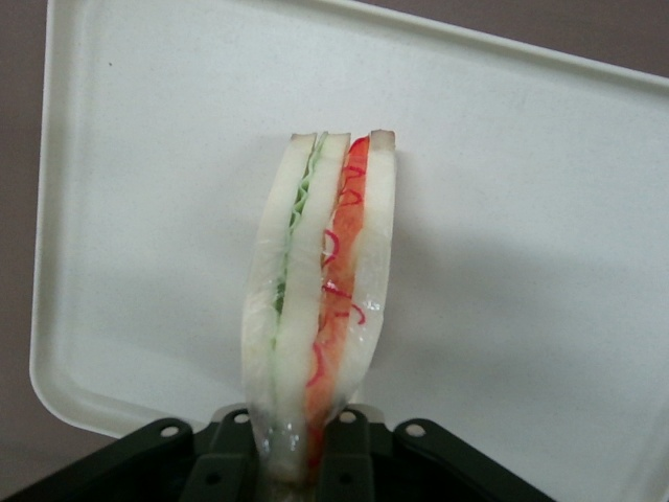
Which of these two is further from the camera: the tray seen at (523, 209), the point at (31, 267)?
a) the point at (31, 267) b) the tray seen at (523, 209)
a) the point at (31, 267)
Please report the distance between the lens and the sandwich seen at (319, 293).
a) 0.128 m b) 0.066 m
a) 0.128 m
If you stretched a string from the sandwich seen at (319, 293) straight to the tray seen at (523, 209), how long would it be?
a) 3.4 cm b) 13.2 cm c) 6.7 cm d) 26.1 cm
b) 13.2 cm
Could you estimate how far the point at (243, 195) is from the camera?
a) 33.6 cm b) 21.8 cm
b) 21.8 cm
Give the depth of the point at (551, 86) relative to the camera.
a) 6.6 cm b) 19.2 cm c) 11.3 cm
b) 19.2 cm
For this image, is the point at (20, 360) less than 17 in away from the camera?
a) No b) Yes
b) Yes
